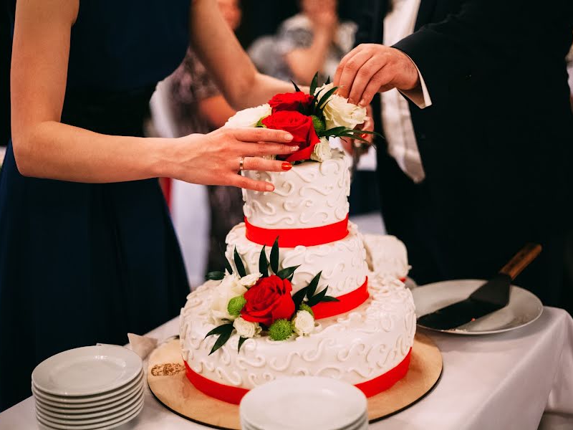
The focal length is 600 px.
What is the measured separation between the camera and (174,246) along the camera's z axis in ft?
7.42

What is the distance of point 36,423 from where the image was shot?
141 cm

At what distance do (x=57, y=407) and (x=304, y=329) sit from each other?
557 millimetres

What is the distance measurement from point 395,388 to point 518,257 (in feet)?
2.93

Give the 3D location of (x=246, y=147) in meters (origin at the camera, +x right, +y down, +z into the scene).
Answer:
(-0.09, -0.16, 1.44)

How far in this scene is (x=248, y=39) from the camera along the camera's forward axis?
5.49 meters

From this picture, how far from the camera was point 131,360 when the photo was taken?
1416 millimetres

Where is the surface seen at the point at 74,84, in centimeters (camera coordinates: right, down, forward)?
(-66, -40, 188)

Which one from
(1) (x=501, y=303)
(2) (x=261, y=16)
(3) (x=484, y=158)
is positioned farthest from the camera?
(2) (x=261, y=16)

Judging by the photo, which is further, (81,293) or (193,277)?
(193,277)

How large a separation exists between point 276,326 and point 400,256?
2.50ft

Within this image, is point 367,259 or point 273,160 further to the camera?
point 367,259

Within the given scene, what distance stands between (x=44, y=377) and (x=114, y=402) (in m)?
0.18

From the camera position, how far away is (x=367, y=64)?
1708 mm

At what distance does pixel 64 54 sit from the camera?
5.34 ft

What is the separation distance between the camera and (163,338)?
74.0 inches

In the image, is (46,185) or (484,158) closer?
(46,185)

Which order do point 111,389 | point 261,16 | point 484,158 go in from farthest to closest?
point 261,16
point 484,158
point 111,389

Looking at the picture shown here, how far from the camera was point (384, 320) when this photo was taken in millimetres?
1475

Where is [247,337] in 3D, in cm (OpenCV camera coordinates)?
(-9, 28, 140)

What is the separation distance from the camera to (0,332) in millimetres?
1979

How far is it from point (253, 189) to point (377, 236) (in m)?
0.78

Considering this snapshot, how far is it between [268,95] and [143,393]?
4.38 ft
